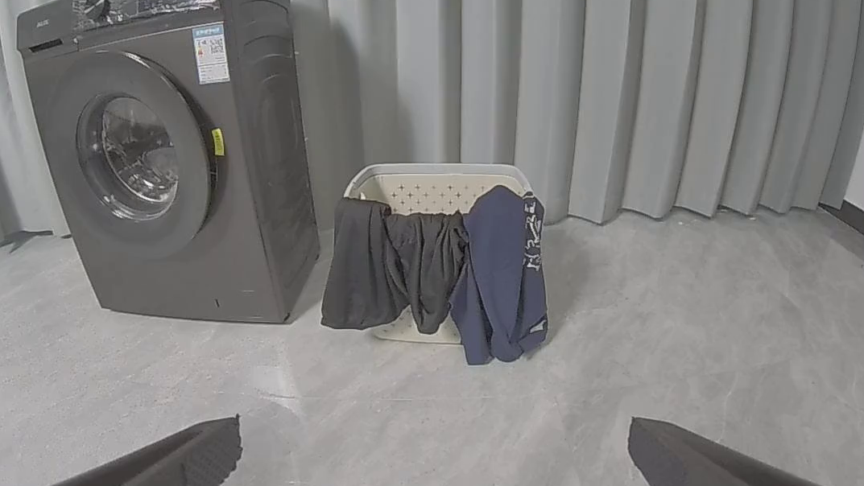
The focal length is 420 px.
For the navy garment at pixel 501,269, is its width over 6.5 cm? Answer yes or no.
yes
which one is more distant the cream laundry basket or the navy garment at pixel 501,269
cream laundry basket
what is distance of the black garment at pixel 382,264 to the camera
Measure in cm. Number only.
79.7
